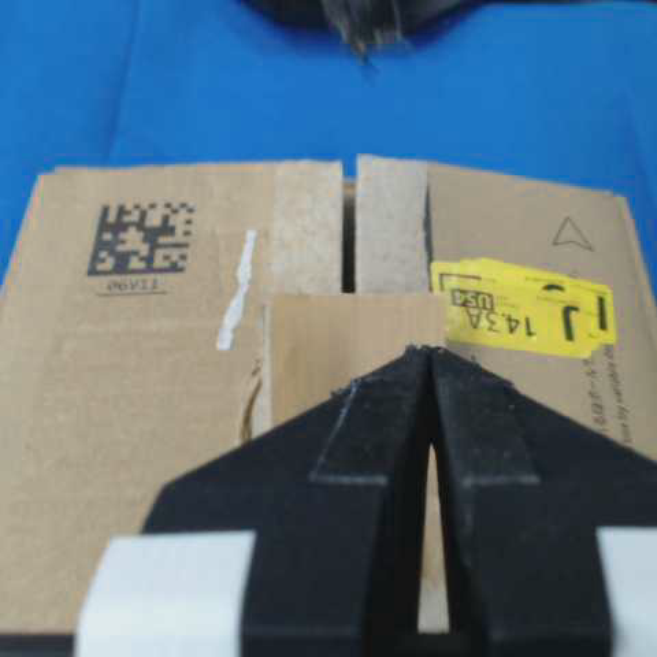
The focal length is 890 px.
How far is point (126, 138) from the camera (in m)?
0.476
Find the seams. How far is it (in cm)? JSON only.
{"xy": [351, 226], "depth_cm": 29.5}
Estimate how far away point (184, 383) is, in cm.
25.1
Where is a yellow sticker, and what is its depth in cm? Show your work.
Pixel: (524, 312)
Opposite edges: (446, 297), (613, 319)
Apparent span = √((613 - 446)² + (319 - 297)²) = 168 px
Real span ≈ 5.8 cm
Distance = focal length · real span / apparent span = 890 · 5.8 / 168 = 30.7 cm
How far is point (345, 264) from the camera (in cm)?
29.4
